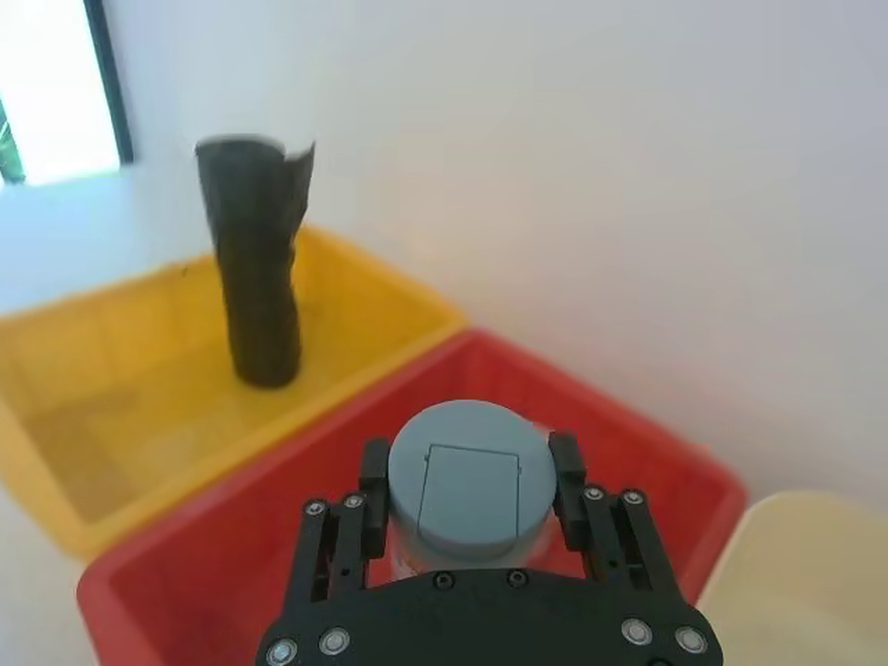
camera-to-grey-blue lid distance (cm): 15.1
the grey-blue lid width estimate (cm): 4.5
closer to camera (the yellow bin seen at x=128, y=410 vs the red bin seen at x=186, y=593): red bin
